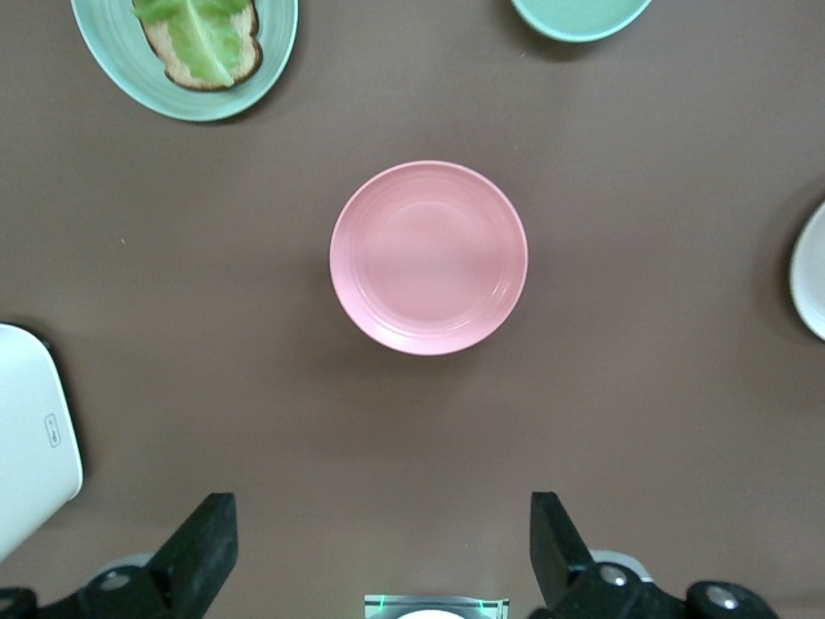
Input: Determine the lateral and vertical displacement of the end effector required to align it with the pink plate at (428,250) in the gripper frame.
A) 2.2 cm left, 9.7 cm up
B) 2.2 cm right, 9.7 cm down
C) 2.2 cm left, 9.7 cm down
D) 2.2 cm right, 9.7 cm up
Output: D
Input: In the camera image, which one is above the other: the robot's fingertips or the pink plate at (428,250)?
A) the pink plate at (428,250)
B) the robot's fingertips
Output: A
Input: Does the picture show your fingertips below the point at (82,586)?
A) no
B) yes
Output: A
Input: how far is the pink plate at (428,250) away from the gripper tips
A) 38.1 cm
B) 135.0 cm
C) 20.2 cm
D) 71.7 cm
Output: A
